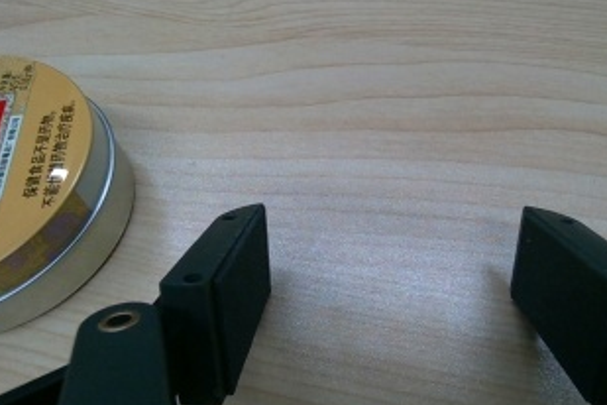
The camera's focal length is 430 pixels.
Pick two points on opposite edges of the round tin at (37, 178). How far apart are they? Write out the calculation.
True size: about 6.6 cm
Edge pixels: (37, 63), (37, 315)
Size in the image = 315 - 63 = 252 px
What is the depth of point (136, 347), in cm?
5.6
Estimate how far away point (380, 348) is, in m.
0.102
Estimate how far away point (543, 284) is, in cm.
8.2
